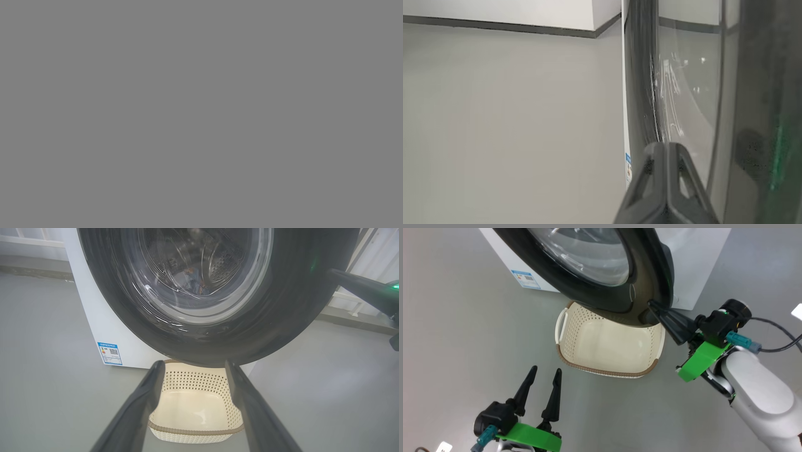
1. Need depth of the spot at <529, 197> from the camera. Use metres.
0.776 m
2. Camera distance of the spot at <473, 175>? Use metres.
0.853 m
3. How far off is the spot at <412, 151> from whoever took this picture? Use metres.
0.952 m
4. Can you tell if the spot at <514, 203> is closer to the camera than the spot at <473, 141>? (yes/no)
yes
